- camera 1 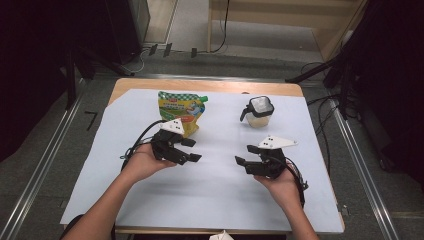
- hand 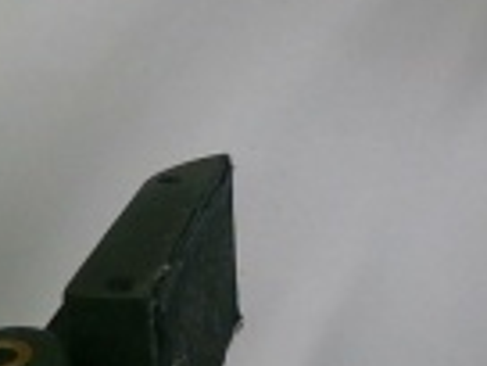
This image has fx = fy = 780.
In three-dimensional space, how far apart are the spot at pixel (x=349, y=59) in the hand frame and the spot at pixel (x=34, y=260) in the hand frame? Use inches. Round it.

4

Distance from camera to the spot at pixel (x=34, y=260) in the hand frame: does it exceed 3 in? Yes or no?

yes

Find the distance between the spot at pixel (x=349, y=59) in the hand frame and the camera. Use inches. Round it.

9

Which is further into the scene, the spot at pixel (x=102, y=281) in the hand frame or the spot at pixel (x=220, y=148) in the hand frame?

spot at pixel (x=220, y=148) in the hand frame

